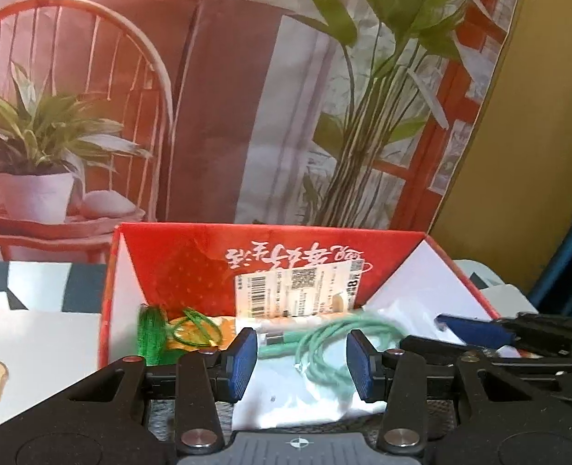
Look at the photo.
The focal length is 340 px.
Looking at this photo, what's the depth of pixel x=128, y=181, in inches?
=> 18.3in
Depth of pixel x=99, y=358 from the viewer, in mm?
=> 152mm
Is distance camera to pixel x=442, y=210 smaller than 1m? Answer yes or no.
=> yes
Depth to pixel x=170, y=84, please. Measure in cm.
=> 40.3cm
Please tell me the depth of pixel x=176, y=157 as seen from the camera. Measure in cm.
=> 46.8cm
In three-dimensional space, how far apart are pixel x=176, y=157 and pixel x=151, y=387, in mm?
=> 428mm
